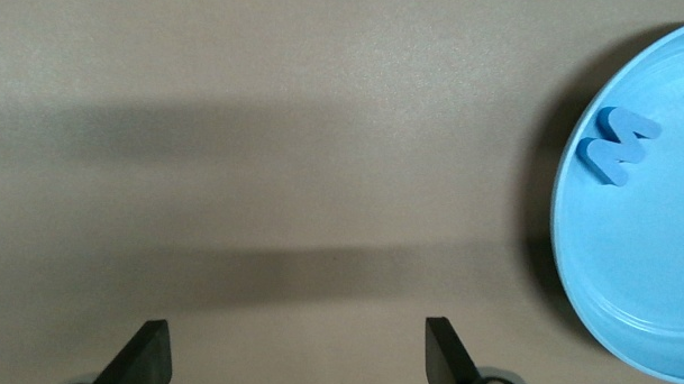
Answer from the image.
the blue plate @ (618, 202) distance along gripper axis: 8 cm
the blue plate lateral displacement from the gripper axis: Right 17 cm
